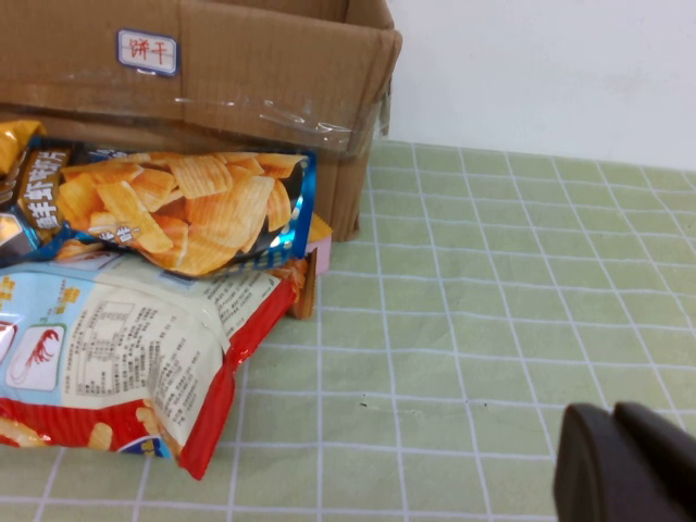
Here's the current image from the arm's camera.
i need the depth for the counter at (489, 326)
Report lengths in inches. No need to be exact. 20 in.
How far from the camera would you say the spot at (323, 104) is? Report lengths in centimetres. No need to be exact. 45 cm.
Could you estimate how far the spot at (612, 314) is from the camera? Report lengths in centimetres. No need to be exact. 53 cm.
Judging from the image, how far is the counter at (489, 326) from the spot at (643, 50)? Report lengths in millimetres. 334 mm.
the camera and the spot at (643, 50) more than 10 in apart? Yes.
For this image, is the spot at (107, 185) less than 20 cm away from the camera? No.
